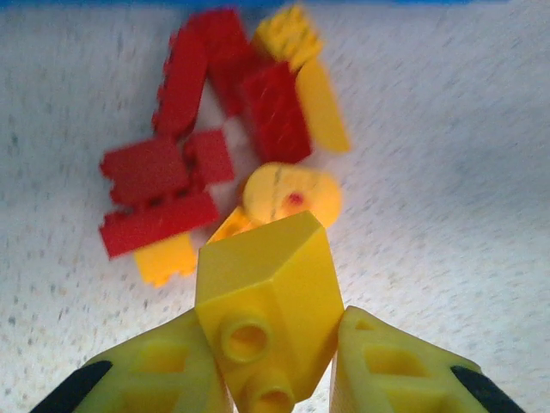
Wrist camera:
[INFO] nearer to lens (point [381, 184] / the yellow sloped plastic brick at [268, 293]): the yellow sloped plastic brick at [268, 293]
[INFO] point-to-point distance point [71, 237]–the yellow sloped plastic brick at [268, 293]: 7.1 inches
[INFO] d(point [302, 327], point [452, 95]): 10.8 inches
